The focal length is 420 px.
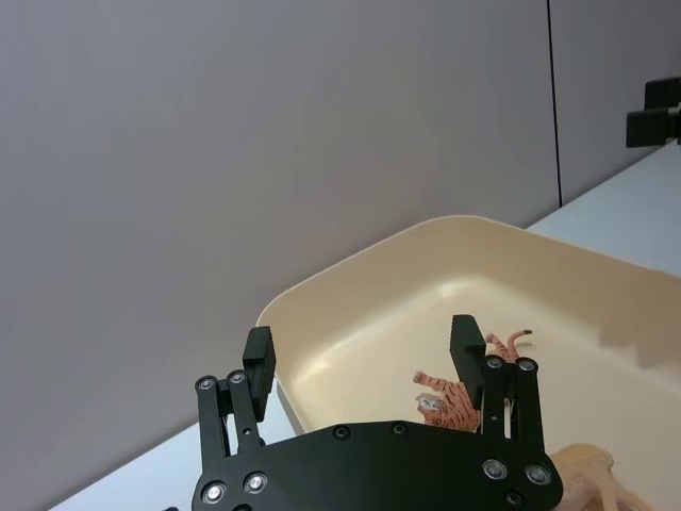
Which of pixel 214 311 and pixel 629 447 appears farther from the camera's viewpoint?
pixel 214 311

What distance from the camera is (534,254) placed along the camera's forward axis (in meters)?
0.399

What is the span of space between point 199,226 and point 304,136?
12.2 centimetres

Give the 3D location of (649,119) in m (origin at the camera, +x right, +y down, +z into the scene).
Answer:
(0.165, -0.070, 0.223)

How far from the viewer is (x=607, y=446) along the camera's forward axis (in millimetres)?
290

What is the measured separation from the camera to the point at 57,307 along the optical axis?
0.310 m

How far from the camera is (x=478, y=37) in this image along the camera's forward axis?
0.472 meters

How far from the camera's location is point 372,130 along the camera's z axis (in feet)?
1.357

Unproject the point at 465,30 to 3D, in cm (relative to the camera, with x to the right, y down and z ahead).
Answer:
(13.7, -24.2, 46.1)

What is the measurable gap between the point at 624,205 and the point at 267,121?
0.564 meters

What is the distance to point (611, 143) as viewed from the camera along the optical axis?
0.691 meters

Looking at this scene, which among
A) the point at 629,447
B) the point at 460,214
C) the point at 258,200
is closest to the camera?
the point at 629,447

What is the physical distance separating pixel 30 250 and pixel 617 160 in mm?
829

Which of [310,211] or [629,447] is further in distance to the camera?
[310,211]

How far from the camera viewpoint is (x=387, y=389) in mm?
381

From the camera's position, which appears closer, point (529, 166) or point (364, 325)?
point (364, 325)

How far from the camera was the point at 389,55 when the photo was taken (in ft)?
1.353

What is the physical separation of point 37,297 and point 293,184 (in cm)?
21.6

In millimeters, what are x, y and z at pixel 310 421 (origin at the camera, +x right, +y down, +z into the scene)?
(-28, 149, 362)

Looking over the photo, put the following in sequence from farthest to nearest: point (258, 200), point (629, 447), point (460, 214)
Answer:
point (460, 214) > point (258, 200) > point (629, 447)

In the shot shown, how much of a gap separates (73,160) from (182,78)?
3.94 inches

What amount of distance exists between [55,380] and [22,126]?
0.191 meters

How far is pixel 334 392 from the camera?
0.387 metres
